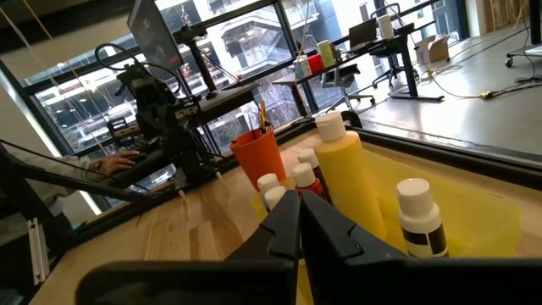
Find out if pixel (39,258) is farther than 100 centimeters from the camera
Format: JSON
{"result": false}
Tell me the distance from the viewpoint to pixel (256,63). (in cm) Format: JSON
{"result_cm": 377.9}
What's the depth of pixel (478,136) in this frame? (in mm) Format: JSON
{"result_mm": 2002}
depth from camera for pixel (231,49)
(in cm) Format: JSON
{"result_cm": 364.5}
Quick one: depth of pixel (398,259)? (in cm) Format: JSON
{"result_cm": 3.7}
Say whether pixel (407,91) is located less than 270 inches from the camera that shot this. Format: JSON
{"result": true}
